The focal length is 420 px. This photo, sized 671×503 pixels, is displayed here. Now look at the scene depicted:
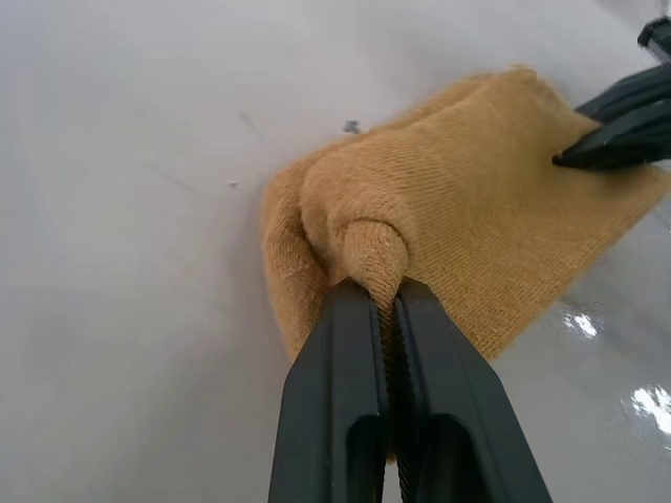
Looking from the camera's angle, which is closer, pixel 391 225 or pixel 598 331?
pixel 391 225

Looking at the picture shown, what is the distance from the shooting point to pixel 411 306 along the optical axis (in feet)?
0.245

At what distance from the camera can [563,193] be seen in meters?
0.158

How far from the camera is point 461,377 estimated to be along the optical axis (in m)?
0.064

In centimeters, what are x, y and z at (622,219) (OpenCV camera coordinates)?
(10.6, -1.3, 15.1)

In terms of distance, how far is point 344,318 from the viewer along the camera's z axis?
0.072 meters

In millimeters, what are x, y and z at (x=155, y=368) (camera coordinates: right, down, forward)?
(-42, 27, 96)

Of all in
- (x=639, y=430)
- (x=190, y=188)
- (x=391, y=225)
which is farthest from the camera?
(x=639, y=430)

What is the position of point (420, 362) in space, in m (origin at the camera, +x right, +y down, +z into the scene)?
(0.013, 0.017, 0.065)

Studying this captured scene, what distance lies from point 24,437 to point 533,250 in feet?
0.465

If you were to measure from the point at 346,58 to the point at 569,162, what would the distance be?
3.97 inches

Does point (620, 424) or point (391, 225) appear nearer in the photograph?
point (391, 225)

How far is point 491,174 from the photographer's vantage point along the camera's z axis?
0.141m

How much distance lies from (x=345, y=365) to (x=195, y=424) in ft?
0.165

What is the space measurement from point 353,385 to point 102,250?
3.04 inches

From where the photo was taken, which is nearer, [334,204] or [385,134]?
[334,204]

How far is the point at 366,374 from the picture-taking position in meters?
0.063

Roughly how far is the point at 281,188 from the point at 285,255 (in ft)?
0.082

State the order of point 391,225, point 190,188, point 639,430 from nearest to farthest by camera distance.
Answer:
point 391,225
point 190,188
point 639,430

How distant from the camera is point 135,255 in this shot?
0.106 metres

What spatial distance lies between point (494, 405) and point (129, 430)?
0.076 m

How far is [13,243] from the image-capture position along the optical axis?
0.315 feet

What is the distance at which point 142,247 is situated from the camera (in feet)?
0.352
